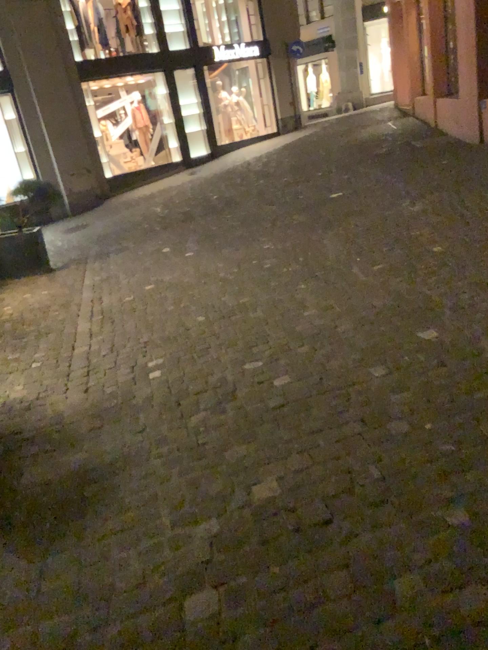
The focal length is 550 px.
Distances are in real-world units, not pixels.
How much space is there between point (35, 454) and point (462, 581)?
79.9 inches

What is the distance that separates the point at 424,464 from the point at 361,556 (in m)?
0.46

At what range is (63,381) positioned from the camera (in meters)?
3.56

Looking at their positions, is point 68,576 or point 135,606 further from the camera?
point 68,576

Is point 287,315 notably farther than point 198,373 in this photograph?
Yes

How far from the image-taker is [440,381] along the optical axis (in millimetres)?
2420

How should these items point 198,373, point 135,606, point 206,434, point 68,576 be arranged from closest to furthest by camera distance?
point 135,606 → point 68,576 → point 206,434 → point 198,373

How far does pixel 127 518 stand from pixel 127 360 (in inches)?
66.7

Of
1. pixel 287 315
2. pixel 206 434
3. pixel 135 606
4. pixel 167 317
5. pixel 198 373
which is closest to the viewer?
pixel 135 606

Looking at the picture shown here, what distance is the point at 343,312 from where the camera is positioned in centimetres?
350

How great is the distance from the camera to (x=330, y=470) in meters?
2.03

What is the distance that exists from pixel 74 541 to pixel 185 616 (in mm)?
637

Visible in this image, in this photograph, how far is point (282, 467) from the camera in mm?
2113

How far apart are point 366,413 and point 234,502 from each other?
0.71 metres

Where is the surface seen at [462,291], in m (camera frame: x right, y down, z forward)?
(1.33, -0.16, 3.30)

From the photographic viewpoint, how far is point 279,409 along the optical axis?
2.54m

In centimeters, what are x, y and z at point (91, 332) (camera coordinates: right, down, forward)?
(-123, 12, 442)

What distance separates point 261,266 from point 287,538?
339cm

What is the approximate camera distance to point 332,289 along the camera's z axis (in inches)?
155

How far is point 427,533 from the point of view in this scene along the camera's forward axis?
64.6 inches

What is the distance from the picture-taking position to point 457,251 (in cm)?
402

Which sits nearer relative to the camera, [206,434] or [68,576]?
[68,576]

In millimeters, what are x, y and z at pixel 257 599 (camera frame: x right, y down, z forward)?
(40, 808, 1564)
